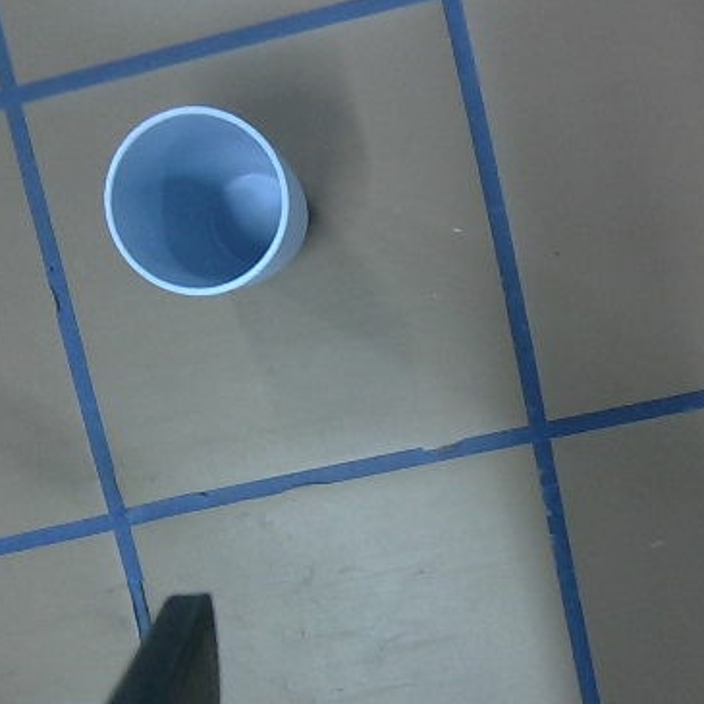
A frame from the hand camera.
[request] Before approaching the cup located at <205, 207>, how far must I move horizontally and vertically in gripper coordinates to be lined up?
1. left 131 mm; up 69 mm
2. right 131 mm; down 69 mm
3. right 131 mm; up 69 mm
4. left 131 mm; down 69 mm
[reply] 1. left 131 mm; up 69 mm
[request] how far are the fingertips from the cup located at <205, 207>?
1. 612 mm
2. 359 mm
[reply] 2. 359 mm
